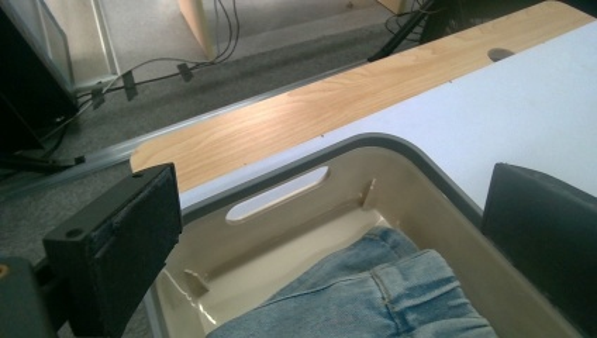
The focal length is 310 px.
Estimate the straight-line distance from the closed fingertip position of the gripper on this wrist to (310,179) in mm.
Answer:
140

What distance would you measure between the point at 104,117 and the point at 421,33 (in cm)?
157.0

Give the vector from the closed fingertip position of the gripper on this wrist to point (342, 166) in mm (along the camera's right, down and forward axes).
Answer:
(24, -4, 122)

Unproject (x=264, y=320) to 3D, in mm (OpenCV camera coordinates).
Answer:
(-21, 91, 183)

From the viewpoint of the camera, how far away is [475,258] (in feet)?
0.660

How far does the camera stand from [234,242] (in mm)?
232

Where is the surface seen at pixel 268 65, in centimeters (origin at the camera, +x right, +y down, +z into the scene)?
(-15.1, -51.5, 151.7)

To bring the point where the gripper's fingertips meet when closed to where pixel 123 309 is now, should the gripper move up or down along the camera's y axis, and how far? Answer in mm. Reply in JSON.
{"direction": "down", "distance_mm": 28}

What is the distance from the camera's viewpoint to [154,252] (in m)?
0.078

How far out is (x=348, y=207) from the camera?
0.279 meters

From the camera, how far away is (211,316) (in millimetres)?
231

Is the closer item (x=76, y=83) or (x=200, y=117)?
(x=200, y=117)

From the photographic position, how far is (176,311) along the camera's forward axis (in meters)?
0.183

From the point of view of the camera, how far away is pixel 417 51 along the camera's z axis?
0.477 m

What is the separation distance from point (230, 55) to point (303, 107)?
1315 mm

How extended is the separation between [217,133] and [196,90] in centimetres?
115.2

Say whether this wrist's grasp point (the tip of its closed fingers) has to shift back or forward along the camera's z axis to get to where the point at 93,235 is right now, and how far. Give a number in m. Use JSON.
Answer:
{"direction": "back", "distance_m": 0.054}

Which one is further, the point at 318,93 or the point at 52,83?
the point at 52,83

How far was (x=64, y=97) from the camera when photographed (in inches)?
46.15

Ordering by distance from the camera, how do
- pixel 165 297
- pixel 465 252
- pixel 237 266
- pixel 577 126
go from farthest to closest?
pixel 577 126, pixel 237 266, pixel 465 252, pixel 165 297

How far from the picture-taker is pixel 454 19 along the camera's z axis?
1.456 metres

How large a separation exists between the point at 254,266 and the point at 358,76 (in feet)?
1.012

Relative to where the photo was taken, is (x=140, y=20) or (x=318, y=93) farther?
(x=140, y=20)

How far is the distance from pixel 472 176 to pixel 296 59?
137.0 cm

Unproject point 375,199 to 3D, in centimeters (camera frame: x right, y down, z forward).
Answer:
(6.8, 2.7, 27.2)

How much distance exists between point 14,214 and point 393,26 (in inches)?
76.19

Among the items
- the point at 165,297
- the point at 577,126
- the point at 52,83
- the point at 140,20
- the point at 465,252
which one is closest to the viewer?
the point at 165,297
